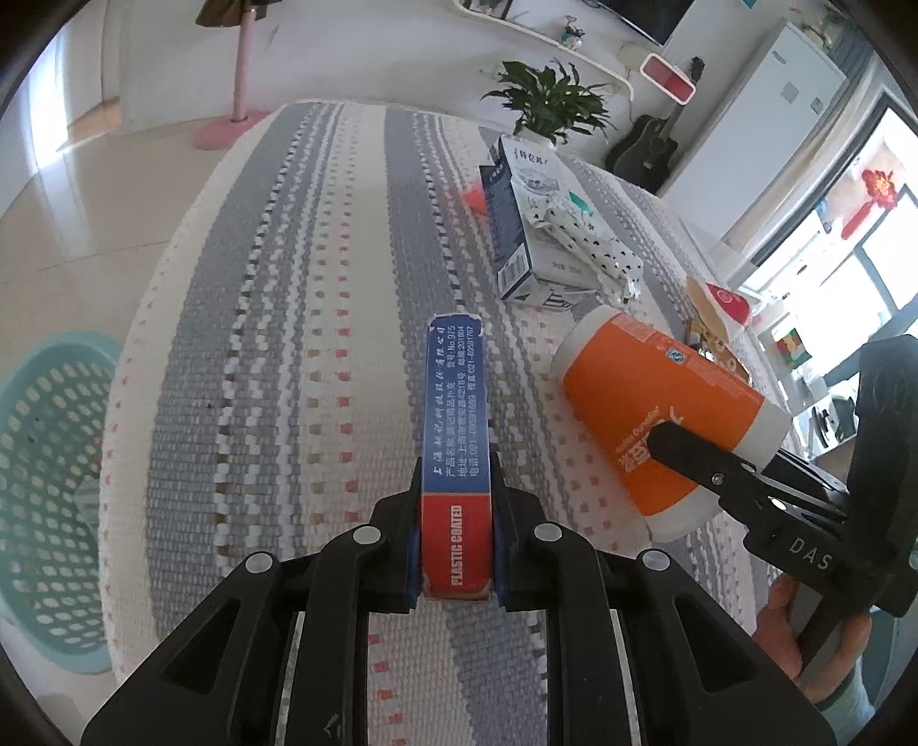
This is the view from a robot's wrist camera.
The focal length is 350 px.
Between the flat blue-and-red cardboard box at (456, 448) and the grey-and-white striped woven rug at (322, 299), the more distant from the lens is the grey-and-white striped woven rug.
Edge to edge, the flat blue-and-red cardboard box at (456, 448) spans 0.019 m.
